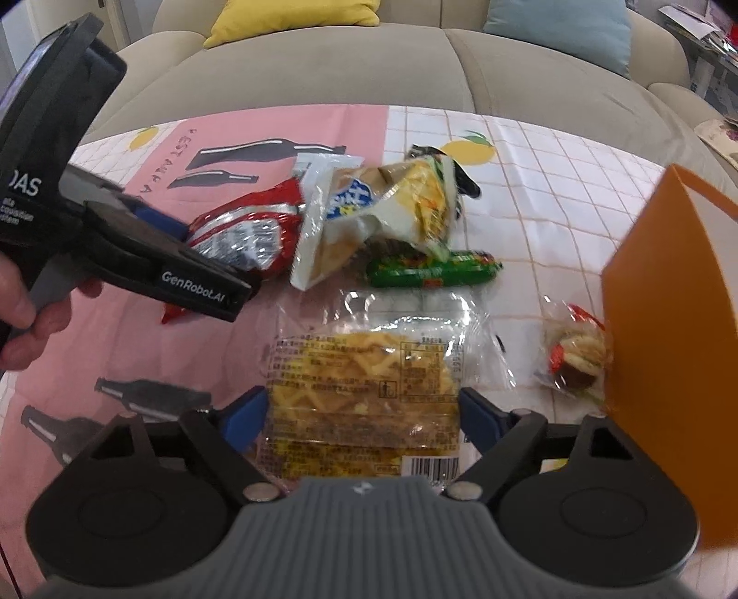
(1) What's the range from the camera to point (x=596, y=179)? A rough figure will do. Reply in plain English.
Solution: Looking through the camera, point (x=596, y=179) is about 30 cm away.
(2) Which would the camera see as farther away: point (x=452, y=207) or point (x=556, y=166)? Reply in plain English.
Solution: Between point (x=452, y=207) and point (x=556, y=166), the one lying at greater depth is point (x=556, y=166).
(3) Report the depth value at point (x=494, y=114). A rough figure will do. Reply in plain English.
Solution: Measured from the camera, point (x=494, y=114) is 40 cm away.
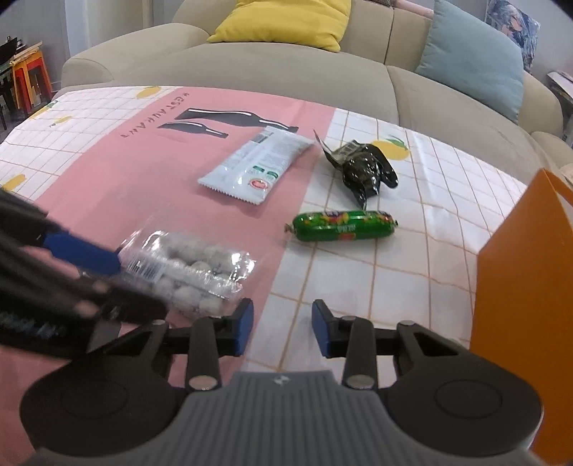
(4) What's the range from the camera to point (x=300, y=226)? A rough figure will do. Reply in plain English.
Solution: Looking through the camera, point (x=300, y=226) is about 20 cm away.
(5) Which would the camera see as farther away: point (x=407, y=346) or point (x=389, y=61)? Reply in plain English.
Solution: Between point (x=407, y=346) and point (x=389, y=61), the one lying at greater depth is point (x=389, y=61).
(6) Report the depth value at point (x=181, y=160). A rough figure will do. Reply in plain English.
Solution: Measured from the camera, point (x=181, y=160) is 26 cm away.
